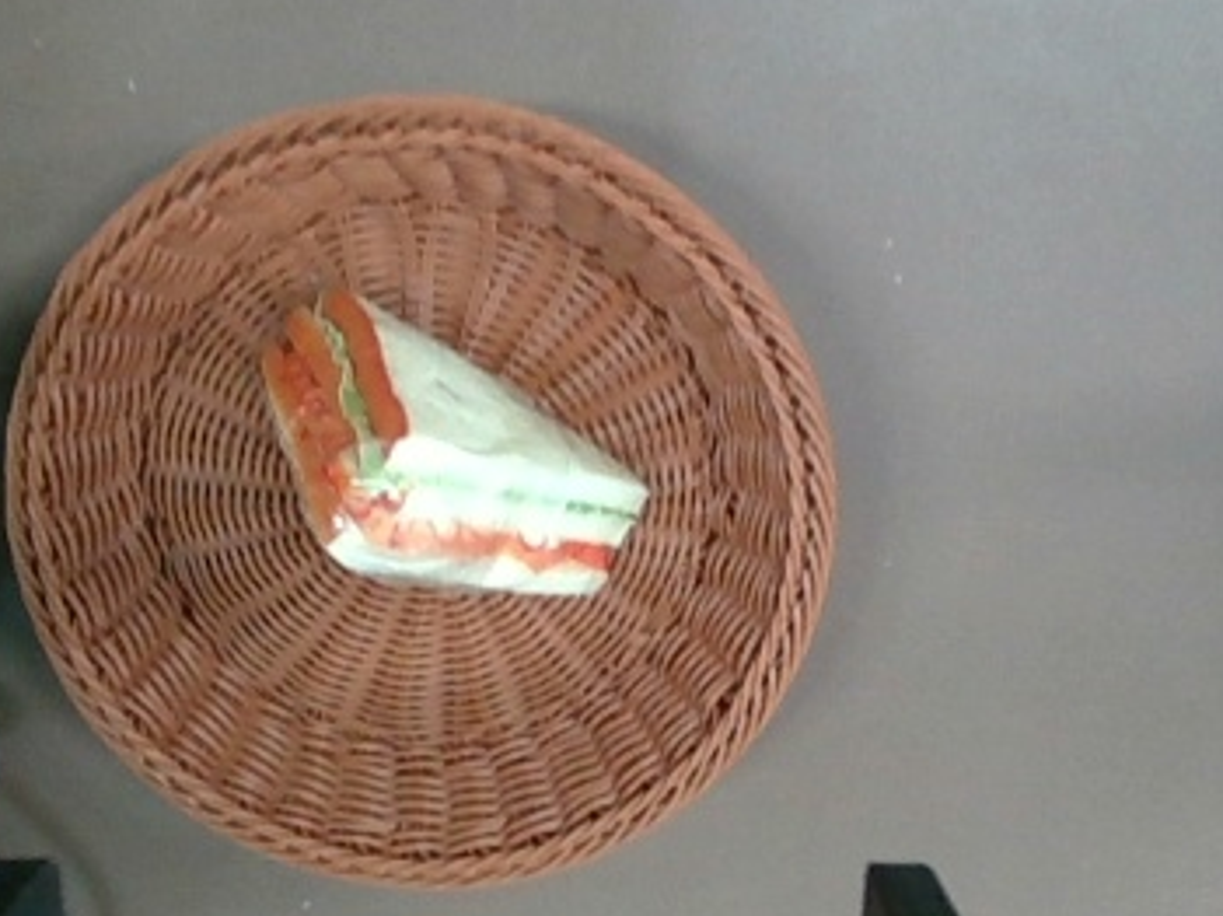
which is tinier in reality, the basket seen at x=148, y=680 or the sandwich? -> The sandwich
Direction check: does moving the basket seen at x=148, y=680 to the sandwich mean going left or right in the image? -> Right
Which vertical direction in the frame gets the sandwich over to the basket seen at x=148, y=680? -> Down
